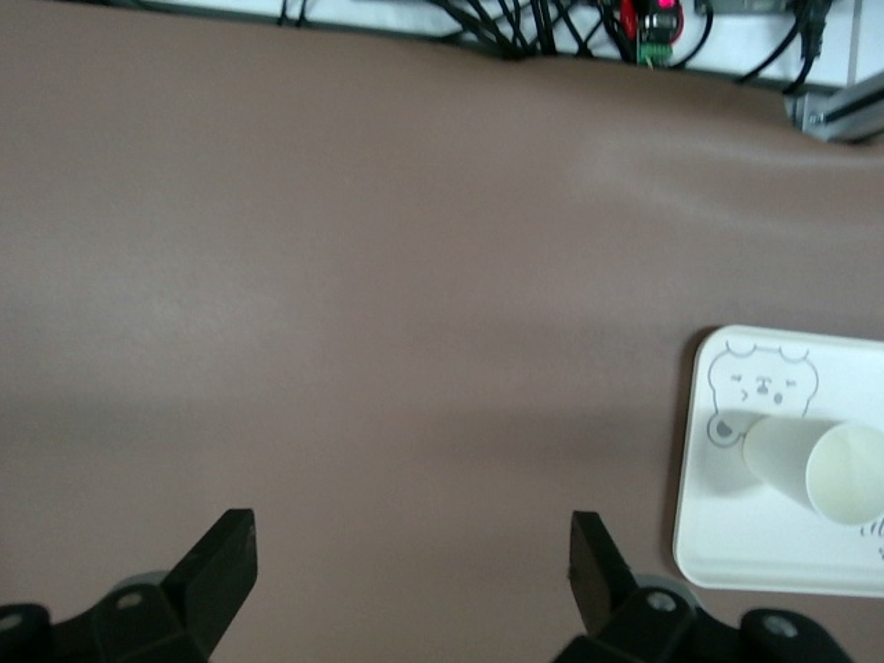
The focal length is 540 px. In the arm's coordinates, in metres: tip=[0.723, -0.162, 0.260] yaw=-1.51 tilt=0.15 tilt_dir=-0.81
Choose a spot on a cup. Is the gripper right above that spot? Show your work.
Cup: pixel (823, 463)
Spot straight below the gripper: (396, 418)
Gap right in the picture ≈ 0.298 m
Gap up in the picture ≈ -0.029 m
Picture right, in the arm's axes = (cos(yaw), sin(yaw)) = (cos(-1.51), sin(-1.51)) = (0.061, -0.998)
Picture up, in the arm's axes = (-sin(yaw), cos(yaw)) = (0.998, 0.061)
Move = gap right × picture right + gap up × picture up = 0.298 × (0.061, -0.998) + (-0.029) × (0.998, 0.061) = (-0.011, -0.299) m
New position = tip + move = (0.723, -0.162) + (-0.011, -0.299) = (0.712, -0.461) m
Length of the move = √((-0.011)² + (-0.299)²) = 0.299 m
Lined up (within 0.02 m)? 0.299 ≥ 0.02, so no
